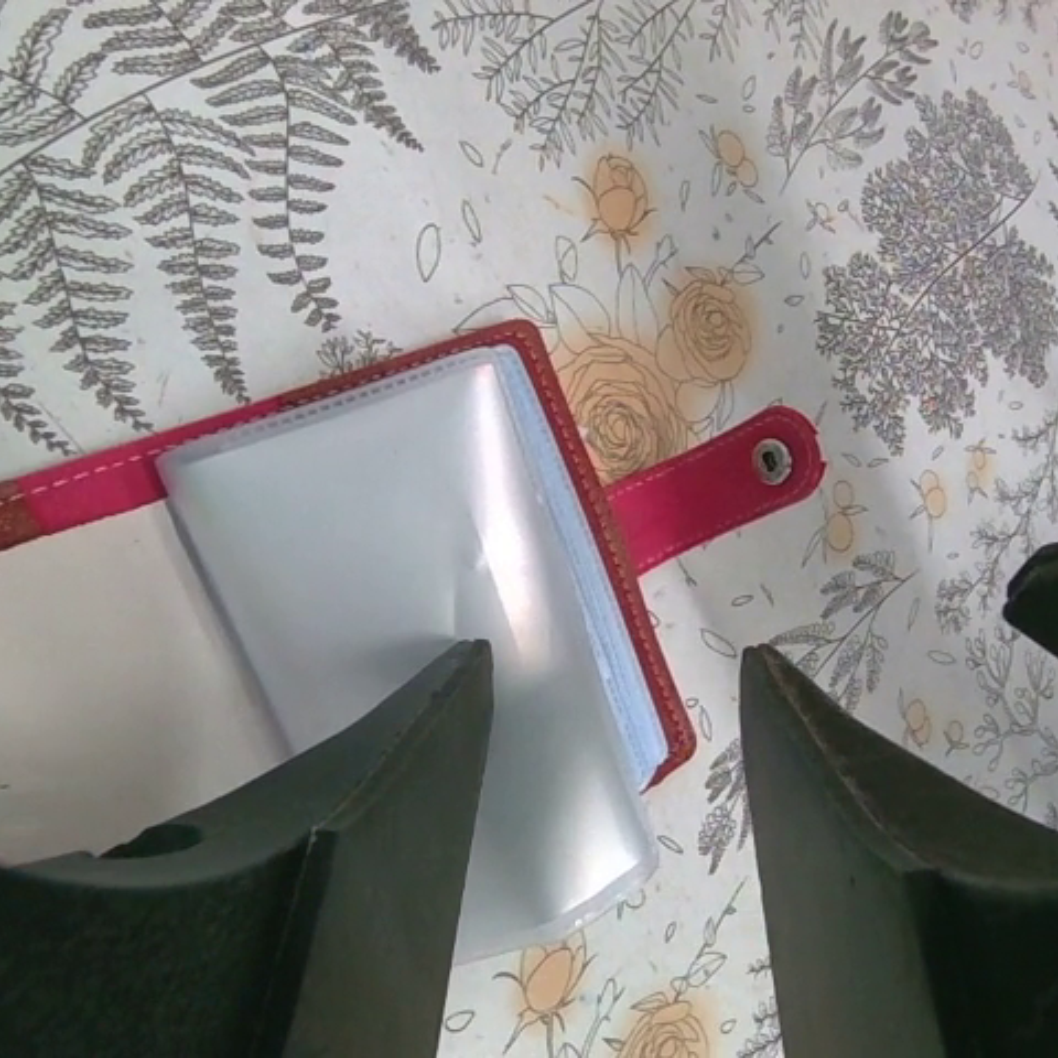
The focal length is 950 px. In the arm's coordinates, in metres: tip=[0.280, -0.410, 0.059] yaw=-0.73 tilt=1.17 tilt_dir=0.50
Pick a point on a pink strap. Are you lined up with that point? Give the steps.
Pink strap: at (699, 494)
Spot straight below the gripper: (566, 661)
Error right in the picture ≈ 0.049 m
Error up in the picture ≈ 0.040 m
Picture right, in the arm's axes = (cos(yaw), sin(yaw)) = (cos(-0.73), sin(-0.73)) = (0.745, -0.667)
Picture up, in the arm's axes = (-sin(yaw), cos(yaw)) = (0.667, 0.745)
Move = error right × picture right + error up × picture up = 0.049 × (0.745, -0.667) + 0.040 × (0.667, 0.745) = (0.063, -0.003) m
Target = tip + move = (0.280, -0.410) + (0.063, -0.003) = (0.343, -0.413) m
Length of the move = √(0.063² + (-0.003)²) = 0.063 m
Lined up (within 0.02 m)? 0.063 ≥ 0.02, so no
